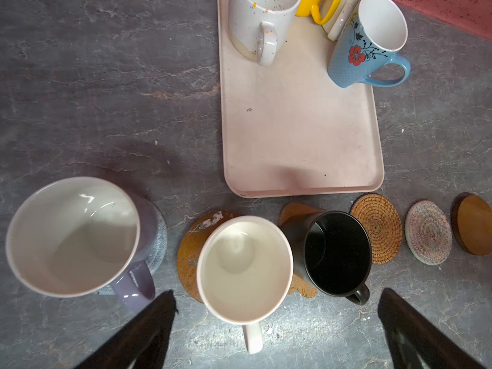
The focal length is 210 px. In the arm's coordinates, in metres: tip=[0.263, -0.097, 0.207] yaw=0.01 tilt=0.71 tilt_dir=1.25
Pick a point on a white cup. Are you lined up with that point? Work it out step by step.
White cup: at (244, 268)
Where the gripper would land if lowered vertically: (236, 254)
Gap right in the image ~ 0.010 m
Gap up in the image ~ -0.015 m
Image right, in the arm's axes = (cos(yaw), sin(yaw)) = (cos(0.01), sin(0.01)) = (1.000, 0.010)
Image up, in the arm's axes = (-sin(yaw), cos(yaw)) = (-0.010, 1.000)
Move = gap right * image right + gap up * image up = 0.010 * (1.000, 0.010) + (-0.015) * (-0.010, 1.000) = (0.010, -0.015) m
Target = tip + move = (0.263, -0.097) + (0.010, -0.015) = (0.273, -0.112) m
Length of the move = sqrt(0.010**2 + (-0.015)**2) = 0.018 m
Lined up (within 0.02 m)? 0.018 < 0.02, so yes
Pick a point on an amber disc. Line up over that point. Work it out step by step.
Amber disc: at (188, 252)
Where the gripper would land if lowered vertically: (236, 254)
Gap right in the image ~ -0.059 m
Gap up in the image ~ 0.005 m
Image right, in the arm's axes = (cos(yaw), sin(yaw)) = (cos(0.01), sin(0.01)) = (1.000, 0.010)
Image up, in the arm's axes = (-sin(yaw), cos(yaw)) = (-0.010, 1.000)
Move = gap right * image right + gap up * image up = -0.059 * (1.000, 0.010) + 0.005 * (-0.010, 1.000) = (-0.059, 0.004) m
Target = tip + move = (0.263, -0.097) + (-0.059, 0.004) = (0.204, -0.093) m
Length of the move = sqrt((-0.059)**2 + 0.004**2) = 0.059 m
Lined up already (within 0.02 m)? 0.059 >= 0.02, so no
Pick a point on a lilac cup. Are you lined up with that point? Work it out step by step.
Lilac cup: at (73, 236)
Where the gripper would land if lowered vertically: (236, 254)
Gap right in the image ~ -0.166 m
Gap up in the image ~ 0.025 m
Image right, in the arm's axes = (cos(yaw), sin(yaw)) = (cos(0.01), sin(0.01)) = (1.000, 0.010)
Image up, in the arm's axes = (-sin(yaw), cos(yaw)) = (-0.010, 1.000)
Move = gap right * image right + gap up * image up = -0.166 * (1.000, 0.010) + 0.025 * (-0.010, 1.000) = (-0.166, 0.023) m
Target = tip + move = (0.263, -0.097) + (-0.166, 0.023) = (0.097, -0.074) m
Length of the move = sqrt((-0.166)**2 + 0.023**2) = 0.168 m
Lined up (within 0.02 m)? 0.168 >= 0.02, so no
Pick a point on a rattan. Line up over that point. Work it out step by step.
Rattan: at (377, 228)
Where the gripper would land if lowered vertically: (236, 254)
Gap right in the image ~ 0.232 m
Gap up in the image ~ 0.030 m
Image right, in the arm's axes = (cos(yaw), sin(yaw)) = (cos(0.01), sin(0.01)) = (1.000, 0.010)
Image up, in the arm's axes = (-sin(yaw), cos(yaw)) = (-0.010, 1.000)
Move = gap right * image right + gap up * image up = 0.232 * (1.000, 0.010) + 0.030 * (-0.010, 1.000) = (0.232, 0.032) m
Target = tip + move = (0.263, -0.097) + (0.232, 0.032) = (0.495, -0.065) m
Length of the move = sqrt(0.232**2 + 0.032**2) = 0.234 m
Lined up already (within 0.02 m)? 0.234 >= 0.02, so no
